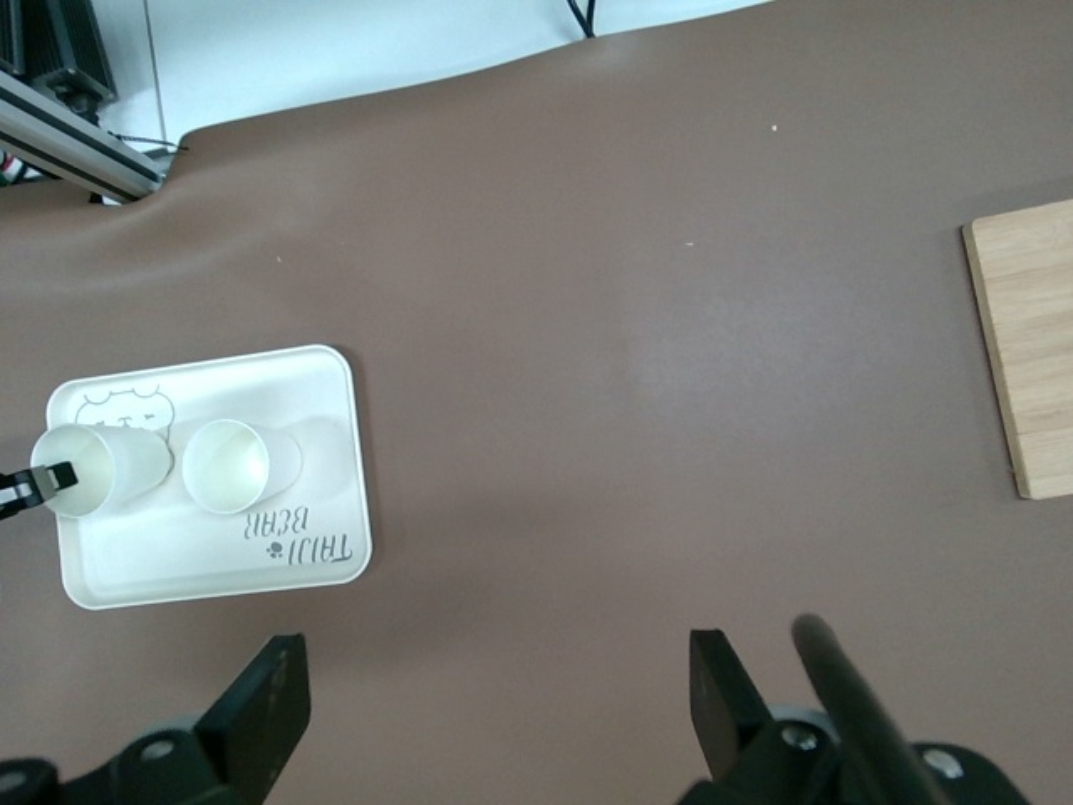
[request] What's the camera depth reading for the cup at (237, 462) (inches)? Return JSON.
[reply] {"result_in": 23.4}
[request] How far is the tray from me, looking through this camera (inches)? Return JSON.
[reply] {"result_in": 24.3}
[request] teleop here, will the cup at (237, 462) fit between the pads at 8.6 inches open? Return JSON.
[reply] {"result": true}
